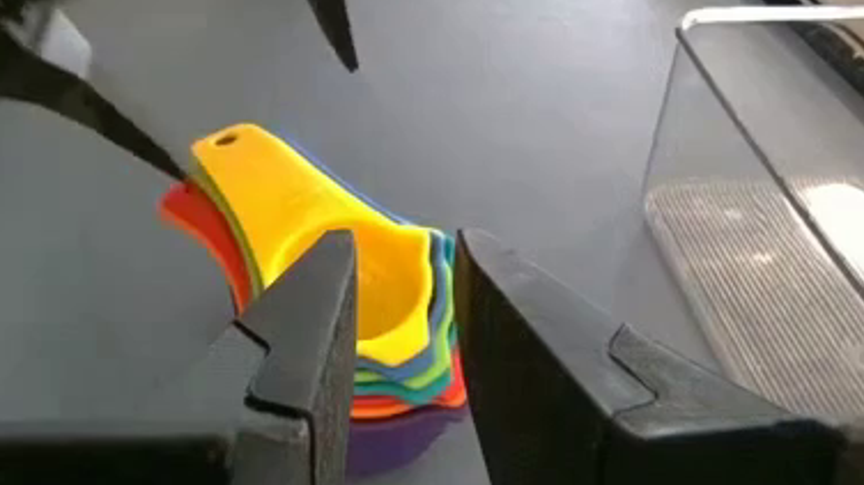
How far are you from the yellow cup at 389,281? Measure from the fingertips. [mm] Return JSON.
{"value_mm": 146}
